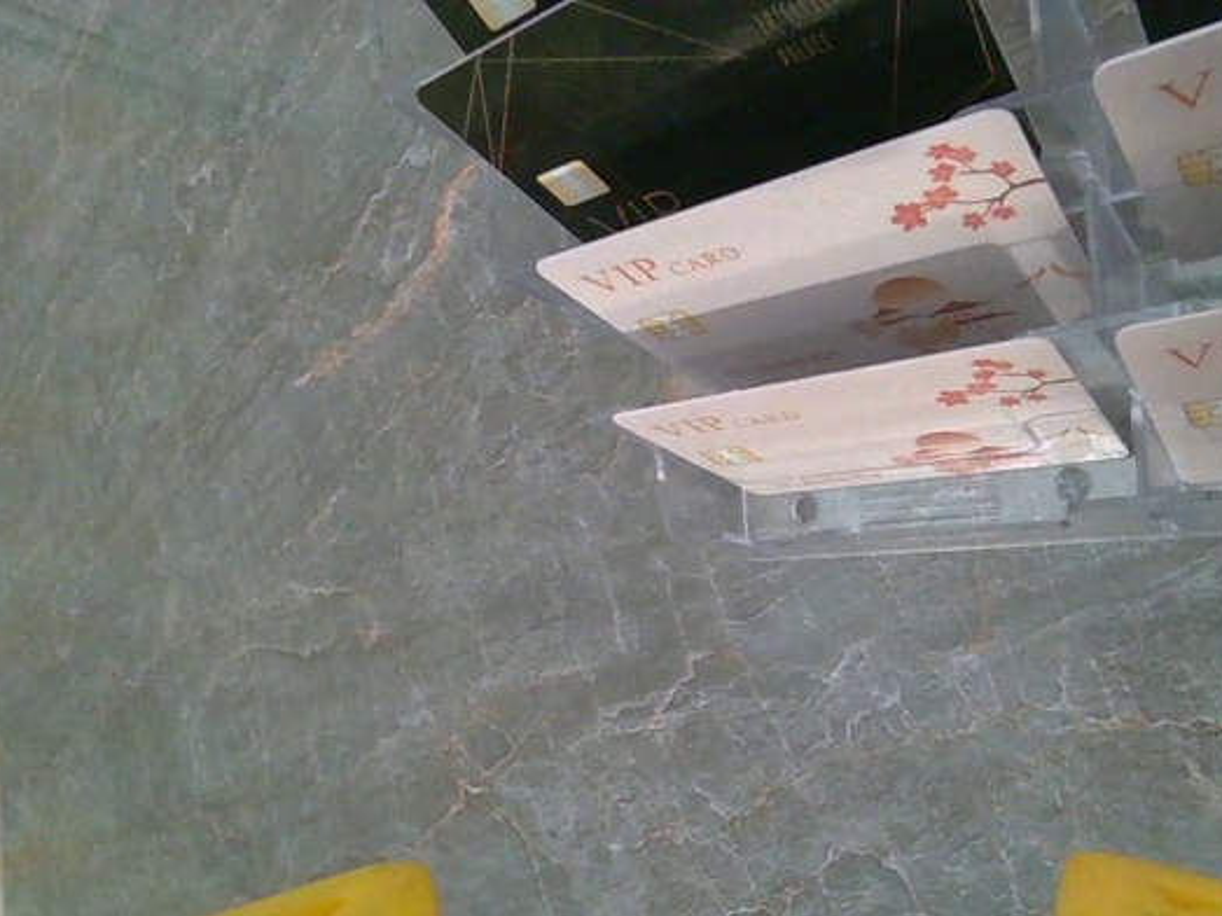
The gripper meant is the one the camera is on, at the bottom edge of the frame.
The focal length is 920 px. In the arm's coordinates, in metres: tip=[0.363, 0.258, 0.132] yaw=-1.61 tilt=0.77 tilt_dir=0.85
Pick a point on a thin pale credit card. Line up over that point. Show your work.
Thin pale credit card: at (928, 244)
Spot straight below the gripper: (1078, 728)
Error right in the image ≈ -0.004 m
Error up in the image ≈ 0.083 m
Image right, in the arm's axes = (cos(yaw), sin(yaw)) = (cos(-1.61), sin(-1.61)) = (-0.039, -0.999)
Image up, in the arm's axes = (-sin(yaw), cos(yaw)) = (0.999, -0.039)
Move = error right * image right + error up * image up = -0.004 * (-0.039, -0.999) + 0.083 * (0.999, -0.039) = (0.083, 0.001) m
New position = tip + move = (0.363, 0.258) + (0.083, 0.001) = (0.446, 0.259) m
Distance to move = sqrt(0.083^2 + 0.001^2) = 0.083 m
Lined up before moving (within 0.02 m)? 0.083 >= 0.02, so no
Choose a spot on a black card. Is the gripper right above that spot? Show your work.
Black card: at (627, 110)
Spot straight below the gripper: (1078, 728)
Error right in the image ≈ -0.043 m
Error up in the image ≈ 0.104 m
Image right, in the arm's axes = (cos(yaw), sin(yaw)) = (cos(-1.61), sin(-1.61)) = (-0.039, -0.999)
Image up, in the arm's axes = (-sin(yaw), cos(yaw)) = (0.999, -0.039)
Move = error right * image right + error up * image up = -0.043 * (-0.039, -0.999) + 0.104 * (0.999, -0.039) = (0.106, 0.039) m
New position = tip + move = (0.363, 0.258) + (0.106, 0.039) = (0.469, 0.297) m
Distance to move = sqrt(0.106^2 + 0.039^2) = 0.113 m
Lined up (within 0.02 m)? 0.113 >= 0.02, so no
